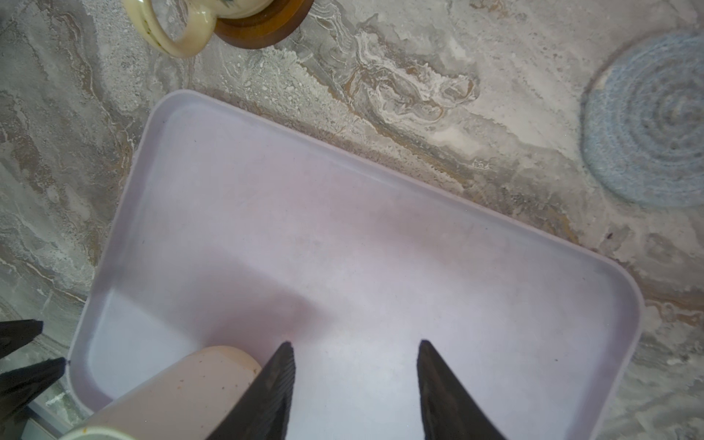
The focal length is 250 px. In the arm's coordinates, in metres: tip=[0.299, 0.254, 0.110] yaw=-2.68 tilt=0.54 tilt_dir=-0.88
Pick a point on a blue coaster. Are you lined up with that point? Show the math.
Blue coaster: at (644, 109)
Going straight down, the gripper lands at: (370, 295)
Gap right in the picture ≈ 0.180 m
Gap up in the picture ≈ 0.122 m
Picture right, in the arm's axes = (cos(yaw), sin(yaw)) = (cos(-2.68), sin(-2.68)) = (-0.895, -0.445)
Picture up, in the arm's axes = (-sin(yaw), cos(yaw)) = (0.445, -0.895)
Move = gap right × picture right + gap up × picture up = 0.180 × (-0.895, -0.445) + 0.122 × (0.445, -0.895) = (-0.107, -0.189) m
Target = tip + move = (0.299, 0.254) + (-0.107, -0.189) = (0.192, 0.065) m
Distance to move = √((-0.107)² + (-0.189)²) = 0.217 m
Lined up (within 0.02 m)? 0.217 ≥ 0.02, so no
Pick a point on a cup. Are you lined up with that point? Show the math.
Cup: at (191, 40)
Going straight down, the gripper lands at: (370, 295)
Gap right in the picture ≈ -0.118 m
Gap up in the picture ≈ 0.166 m
Picture right, in the arm's axes = (cos(yaw), sin(yaw)) = (cos(-2.68), sin(-2.68)) = (-0.895, -0.445)
Picture up, in the arm's axes = (-sin(yaw), cos(yaw)) = (0.445, -0.895)
Move = gap right × picture right + gap up × picture up = -0.118 × (-0.895, -0.445) + 0.166 × (0.445, -0.895) = (0.179, -0.096) m
Target = tip + move = (0.299, 0.254) + (0.179, -0.096) = (0.478, 0.158) m
Distance to move = √(0.179² + (-0.096)²) = 0.203 m
Lined up (within 0.02 m)? 0.203 ≥ 0.02, so no
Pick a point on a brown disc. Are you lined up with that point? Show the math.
Brown disc: at (257, 31)
Going straight down, the gripper lands at: (370, 295)
Gap right in the picture ≈ -0.089 m
Gap up in the picture ≈ 0.195 m
Picture right, in the arm's axes = (cos(yaw), sin(yaw)) = (cos(-2.68), sin(-2.68)) = (-0.895, -0.445)
Picture up, in the arm's axes = (-sin(yaw), cos(yaw)) = (0.445, -0.895)
Move = gap right × picture right + gap up × picture up = -0.089 × (-0.895, -0.445) + 0.195 × (0.445, -0.895) = (0.166, -0.135) m
Target = tip + move = (0.299, 0.254) + (0.166, -0.135) = (0.465, 0.119) m
Distance to move = √(0.166² + (-0.135)²) = 0.214 m
Lined up (within 0.02 m)? 0.214 ≥ 0.02, so no
